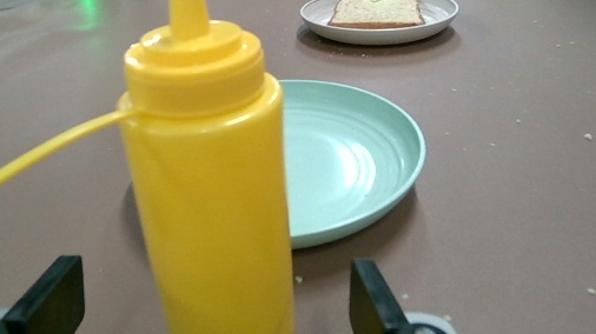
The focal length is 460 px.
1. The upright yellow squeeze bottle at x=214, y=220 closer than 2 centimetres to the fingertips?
No
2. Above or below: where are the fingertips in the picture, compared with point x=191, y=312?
Above
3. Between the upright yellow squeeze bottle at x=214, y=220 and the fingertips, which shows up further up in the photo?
The upright yellow squeeze bottle at x=214, y=220
